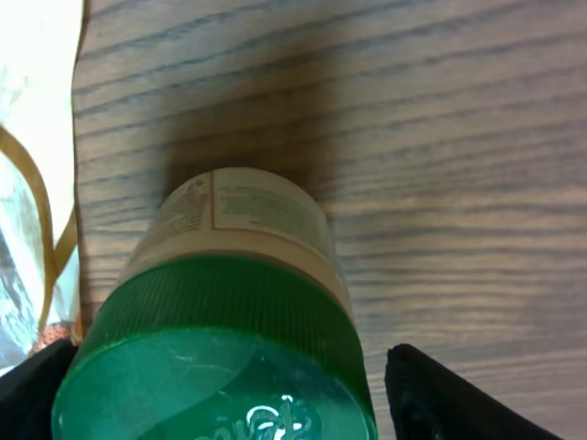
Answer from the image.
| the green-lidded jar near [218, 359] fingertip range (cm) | 3 |
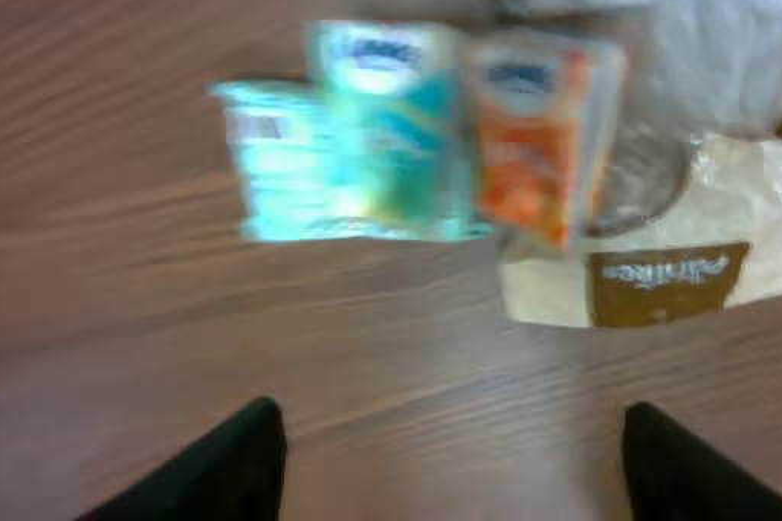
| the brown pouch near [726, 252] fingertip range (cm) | 16 |
